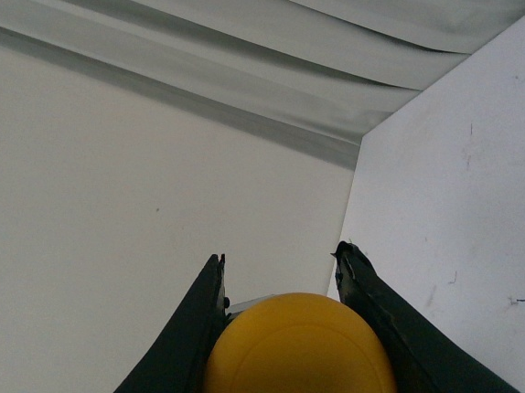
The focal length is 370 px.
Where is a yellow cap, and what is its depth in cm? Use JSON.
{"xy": [296, 343], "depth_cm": 6.7}
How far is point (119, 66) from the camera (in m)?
0.837
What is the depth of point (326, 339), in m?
0.068
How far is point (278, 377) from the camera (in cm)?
6.5
